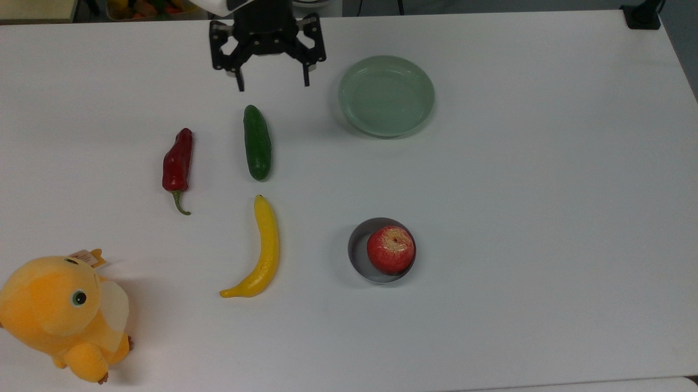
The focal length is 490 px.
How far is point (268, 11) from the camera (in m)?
0.562
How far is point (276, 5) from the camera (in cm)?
56.0
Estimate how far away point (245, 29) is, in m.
0.584
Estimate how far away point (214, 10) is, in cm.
50.4
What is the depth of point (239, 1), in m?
0.515
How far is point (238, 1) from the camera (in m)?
0.514
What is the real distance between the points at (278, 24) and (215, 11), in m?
0.095
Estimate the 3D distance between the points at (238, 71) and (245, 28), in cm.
9.0
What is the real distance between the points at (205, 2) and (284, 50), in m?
0.148
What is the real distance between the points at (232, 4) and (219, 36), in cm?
10.9
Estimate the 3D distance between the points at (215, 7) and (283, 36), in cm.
13.4
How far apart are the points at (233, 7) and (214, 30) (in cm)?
10.4
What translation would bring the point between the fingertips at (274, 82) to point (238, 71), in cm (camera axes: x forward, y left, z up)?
-3.9, 4.2, 0.6
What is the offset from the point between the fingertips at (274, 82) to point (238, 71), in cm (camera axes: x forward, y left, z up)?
-3.9, 4.2, 0.7
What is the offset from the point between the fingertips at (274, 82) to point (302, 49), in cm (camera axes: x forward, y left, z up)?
-3.3, -4.4, 3.7
